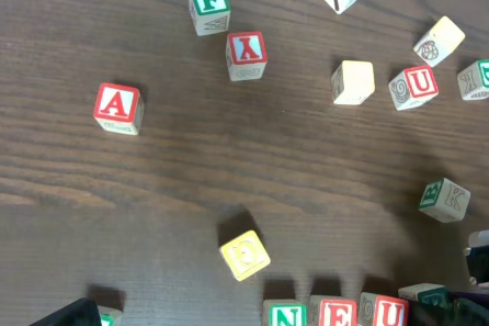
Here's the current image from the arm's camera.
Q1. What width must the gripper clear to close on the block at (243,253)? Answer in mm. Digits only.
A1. 31

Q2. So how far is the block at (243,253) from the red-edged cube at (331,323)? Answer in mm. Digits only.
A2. 90

